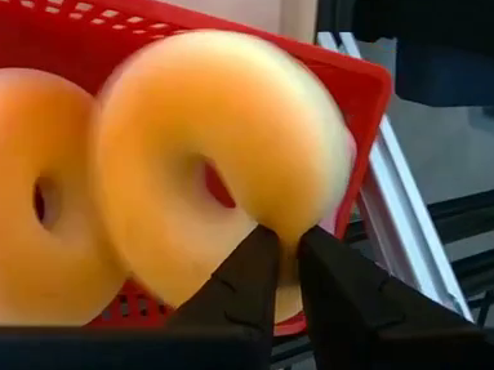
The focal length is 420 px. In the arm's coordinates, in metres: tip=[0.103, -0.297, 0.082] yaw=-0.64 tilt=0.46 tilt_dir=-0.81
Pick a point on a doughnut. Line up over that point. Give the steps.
Doughnut: pixel (222, 168)
Spot straight below the gripper: (237, 187)
Gap right in the image ≈ -0.014 m
Gap up in the image ≈ 0.019 m
Image right, in the arm's axes = (cos(yaw), sin(yaw)) = (cos(-0.64), sin(-0.64)) = (0.802, -0.597)
Image up, in the arm's axes = (-sin(yaw), cos(yaw)) = (0.597, 0.802)
Move = gap right × image right + gap up × image up = -0.014 × (0.802, -0.597) + 0.019 × (0.597, 0.802) = (0.000, 0.024) m
Target = tip + move = (0.103, -0.297) + (0.000, 0.024) = (0.103, -0.273) m
Distance to move = √(0.000² + 0.024²) = 0.024 m
Lined up to begin with (within 0.02 m)? 0.024 ≥ 0.02, so no
